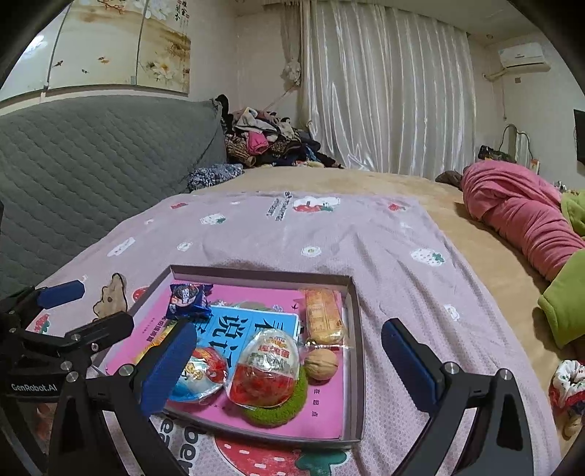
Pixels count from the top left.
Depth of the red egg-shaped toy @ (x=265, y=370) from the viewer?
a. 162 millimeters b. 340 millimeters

a

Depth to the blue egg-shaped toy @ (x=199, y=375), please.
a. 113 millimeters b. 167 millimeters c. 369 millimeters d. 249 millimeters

b

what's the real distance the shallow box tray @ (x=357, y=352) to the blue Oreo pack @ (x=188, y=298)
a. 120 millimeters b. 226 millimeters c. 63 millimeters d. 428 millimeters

b

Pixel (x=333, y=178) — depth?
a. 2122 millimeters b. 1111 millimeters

b

